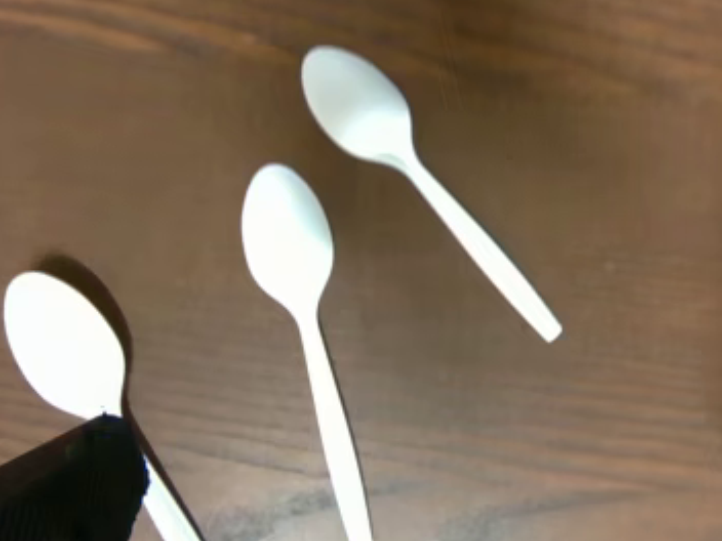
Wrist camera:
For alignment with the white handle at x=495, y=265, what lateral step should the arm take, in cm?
2.3 cm to the right
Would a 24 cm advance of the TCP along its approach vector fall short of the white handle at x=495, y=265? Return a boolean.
false
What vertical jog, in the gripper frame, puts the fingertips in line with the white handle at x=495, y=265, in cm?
7.8 cm down
